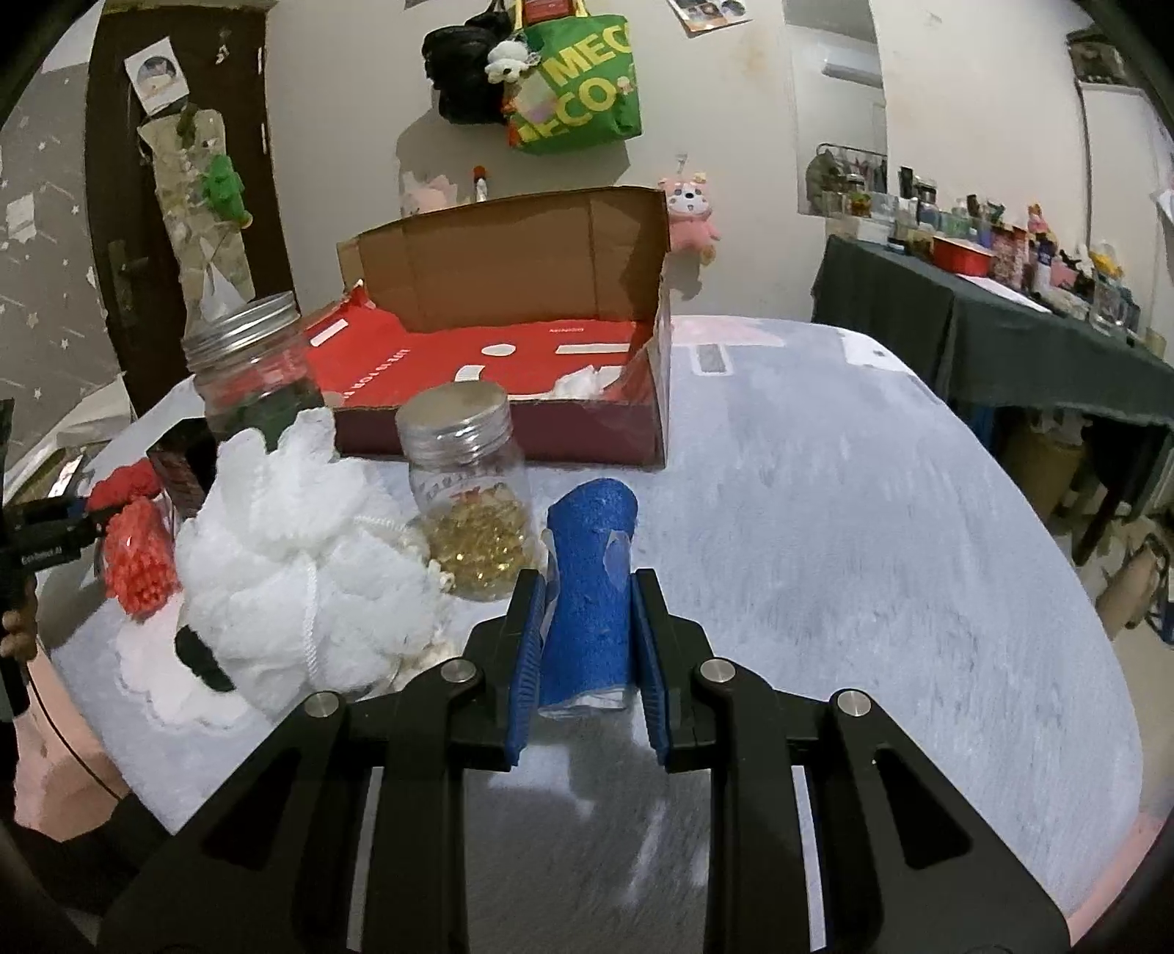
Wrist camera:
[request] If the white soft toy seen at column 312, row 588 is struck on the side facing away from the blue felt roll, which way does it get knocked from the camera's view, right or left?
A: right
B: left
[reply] A
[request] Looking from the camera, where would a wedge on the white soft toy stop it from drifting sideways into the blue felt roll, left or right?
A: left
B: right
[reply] B
